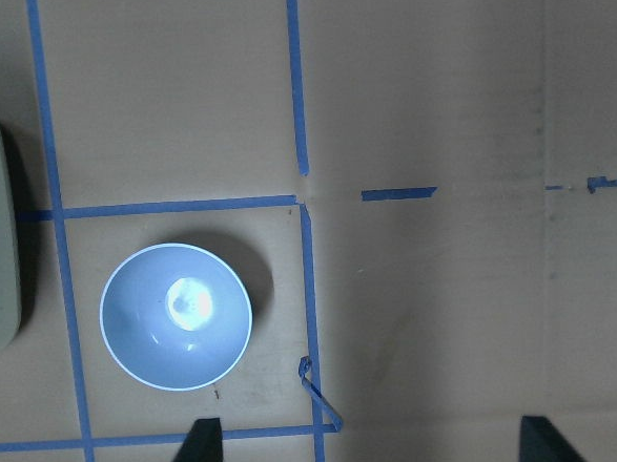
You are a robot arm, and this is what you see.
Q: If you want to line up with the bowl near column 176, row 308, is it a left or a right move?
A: left
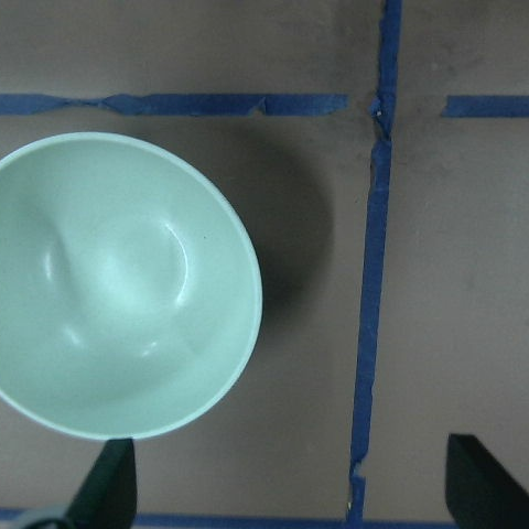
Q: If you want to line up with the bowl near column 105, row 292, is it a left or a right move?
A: left
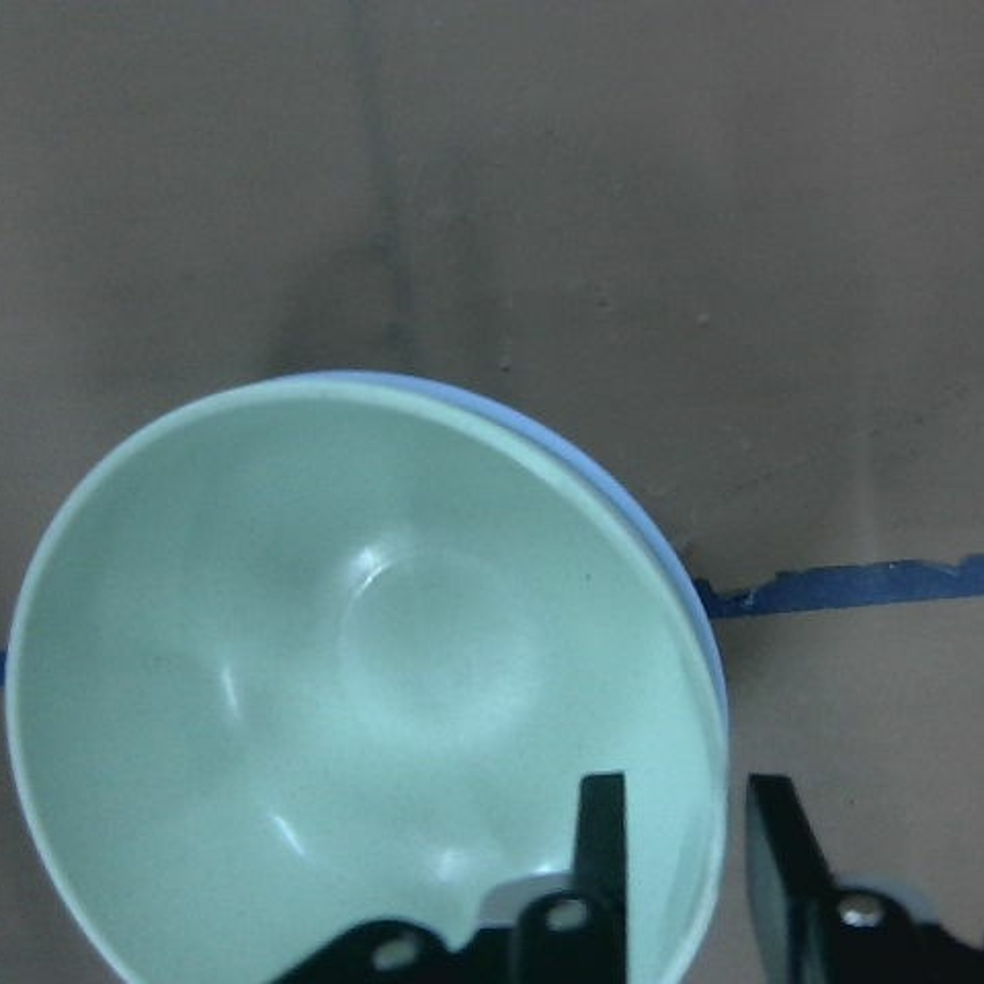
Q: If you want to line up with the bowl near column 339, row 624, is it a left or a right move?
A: left
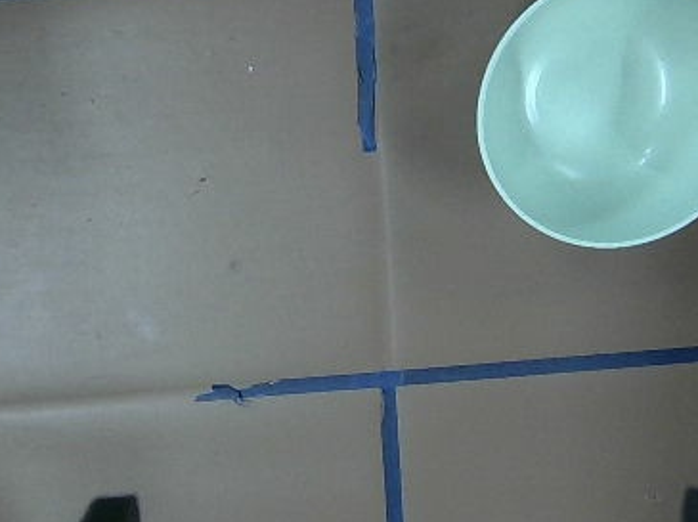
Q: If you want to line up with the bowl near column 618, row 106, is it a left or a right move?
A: right
